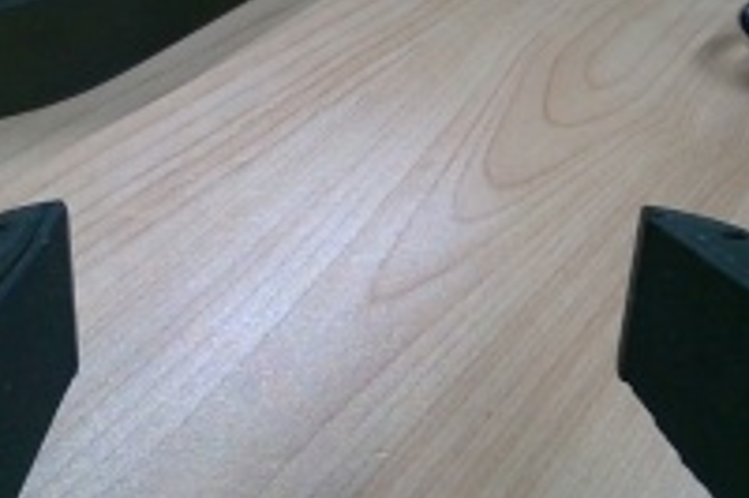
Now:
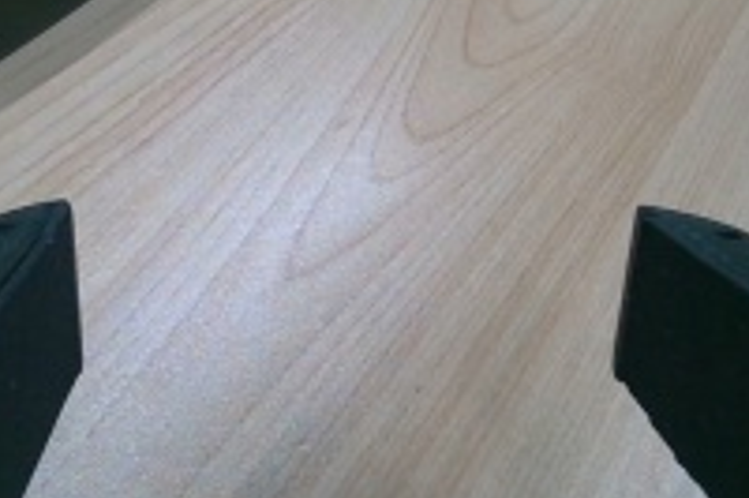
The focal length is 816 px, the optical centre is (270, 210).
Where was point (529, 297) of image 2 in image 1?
[596, 341]
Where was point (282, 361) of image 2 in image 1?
[363, 375]
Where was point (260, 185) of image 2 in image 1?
[349, 213]
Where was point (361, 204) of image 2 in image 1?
[442, 240]
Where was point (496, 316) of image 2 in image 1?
[564, 355]
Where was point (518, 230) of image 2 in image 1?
[588, 279]
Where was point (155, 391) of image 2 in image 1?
[245, 390]
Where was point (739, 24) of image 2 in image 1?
out of view
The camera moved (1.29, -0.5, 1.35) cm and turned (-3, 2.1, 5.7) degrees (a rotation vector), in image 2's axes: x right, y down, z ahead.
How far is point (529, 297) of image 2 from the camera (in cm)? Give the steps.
Same point in image 1: (596, 341)
Lens distortion: small
Corrected for the turn = (596, 341) rotated by (3, -2.1, -5.7) degrees = (569, 265)
Parallax in x = 569 - 529 = 40 px
Pixels from centre = 569 - 270 = 299 px
Depth = (focal length * move right - pixels from centre * move ahead) / parallax = (816 * 1.29 - 299 * 1.35) / 40 = (1052.64 - 403.65) / 40 = 648.99 / 40 = 16.2 cm
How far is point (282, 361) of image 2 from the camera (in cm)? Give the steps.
Same point in image 1: (363, 375)
Lens distortion: small
Corrected for the turn = (363, 375) rotated by (3, -2.1, -5.7) degrees = (346, 322)
Parallax in x = 346 - 282 = 64 px
Pixels from centre = 346 - 270 = 76 px
Depth = (focal length * move right - pixels from centre * move ahead) / parallax = (816 * 1.29 - 76 * 1.35) / 64 = (1052.64 - 102.6) / 64 = 950.04 / 64 = 14.8 cm
